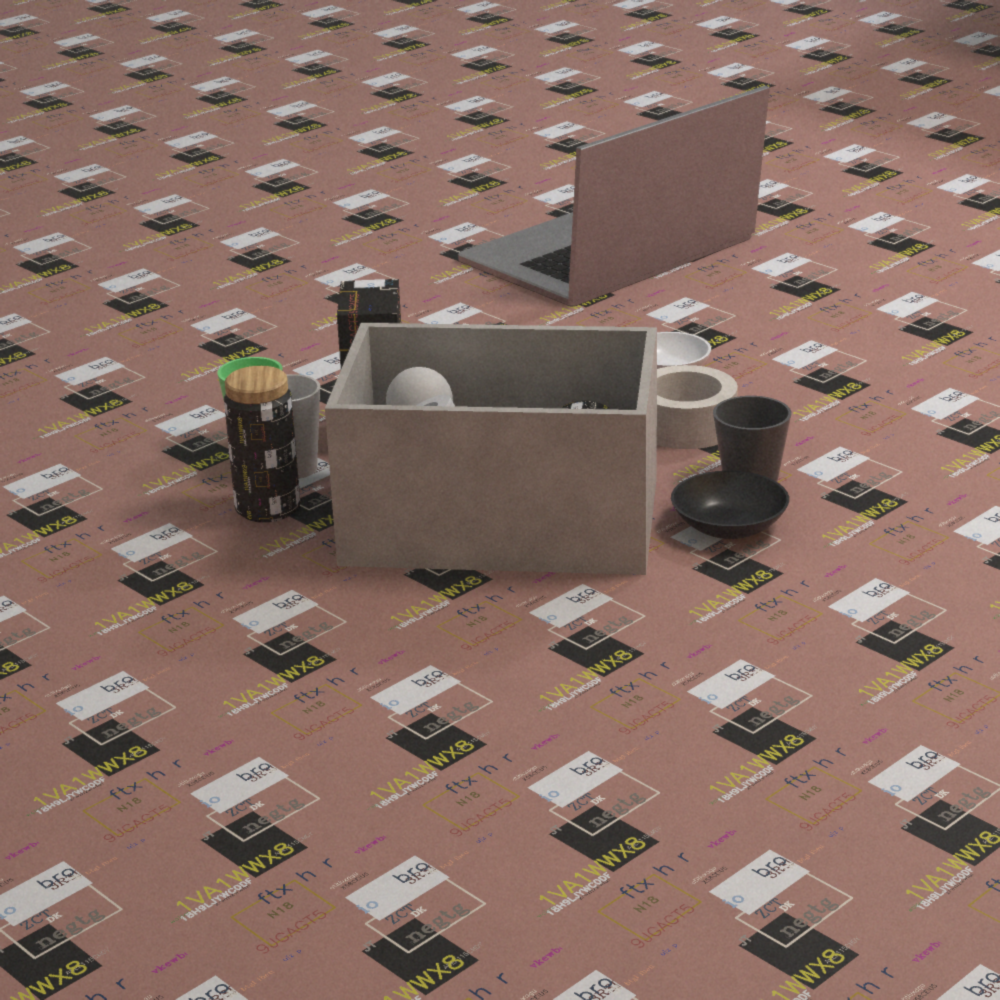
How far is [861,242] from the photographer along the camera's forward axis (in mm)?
2814

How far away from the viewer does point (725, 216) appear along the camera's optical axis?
9.117ft

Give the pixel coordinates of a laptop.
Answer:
[643,204]

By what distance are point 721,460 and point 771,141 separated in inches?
42.62

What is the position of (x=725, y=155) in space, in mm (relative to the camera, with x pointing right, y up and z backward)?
(283, 432, -2726)

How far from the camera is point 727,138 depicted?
8.907ft

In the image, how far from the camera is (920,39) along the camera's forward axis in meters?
3.605

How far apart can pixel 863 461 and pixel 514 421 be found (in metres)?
0.447

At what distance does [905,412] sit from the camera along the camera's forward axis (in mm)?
2369

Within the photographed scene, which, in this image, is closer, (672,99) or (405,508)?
(405,508)

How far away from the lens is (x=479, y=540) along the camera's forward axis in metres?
2.080

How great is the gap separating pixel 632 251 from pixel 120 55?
1.352m

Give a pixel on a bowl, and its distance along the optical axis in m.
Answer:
[730,503], 2.185 m

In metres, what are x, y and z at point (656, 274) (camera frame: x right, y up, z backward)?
(0.197, 0.284, -2.735)

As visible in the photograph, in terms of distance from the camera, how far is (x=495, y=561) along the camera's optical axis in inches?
82.24

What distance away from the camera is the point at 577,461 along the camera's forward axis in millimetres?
2028

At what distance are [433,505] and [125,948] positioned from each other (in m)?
0.599

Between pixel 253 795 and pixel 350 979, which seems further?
pixel 253 795

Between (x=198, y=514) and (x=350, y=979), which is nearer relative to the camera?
(x=350, y=979)
